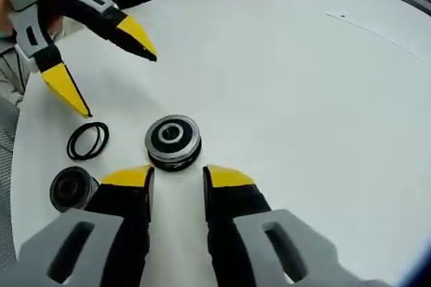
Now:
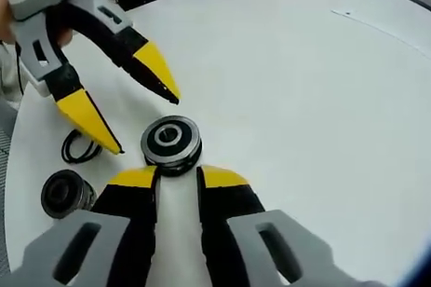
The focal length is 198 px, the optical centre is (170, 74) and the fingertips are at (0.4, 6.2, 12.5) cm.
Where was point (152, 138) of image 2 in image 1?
[155, 136]
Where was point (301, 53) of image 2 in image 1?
[295, 55]
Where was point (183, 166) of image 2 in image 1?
[184, 162]
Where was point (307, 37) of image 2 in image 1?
[302, 40]
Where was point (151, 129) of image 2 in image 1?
[154, 128]
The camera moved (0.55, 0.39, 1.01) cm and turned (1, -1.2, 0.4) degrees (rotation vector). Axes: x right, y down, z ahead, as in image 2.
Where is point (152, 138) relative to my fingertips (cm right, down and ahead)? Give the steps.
In image 1: (155, 136)
Lens distortion: small
Corrected for the turn = (155, 136) rotated by (-1, 1.2, -0.4) degrees = (160, 140)
Parallax in x = 160 − 152 = 8 px, too small to triangulate
Depth ≈ 13.4 cm
Right of the camera ≈ -1.3 cm
Down from the camera ≈ 4.5 cm
From the fingertips = (right, down, depth) − fingertips = (-1.3, 4.5, 13.4) − (0.4, 6.2, 12.5) = (-1.7, -1.7, 0.9) cm
Would closing now pinch that exact spot? maybe
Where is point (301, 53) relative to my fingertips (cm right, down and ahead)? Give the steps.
In image 1: (295, 55)
Lens distortion: too large to triangulate
Depth ≈ 20.2 cm
Right of the camera ≈ 15.9 cm
Down from the camera ≈ -2.6 cm
From the fingertips = (right, down, depth) − fingertips = (15.9, -2.6, 20.2) − (0.4, 6.2, 12.5) = (15.5, -8.8, 7.7) cm
Would closing now pinch that exact spot? no
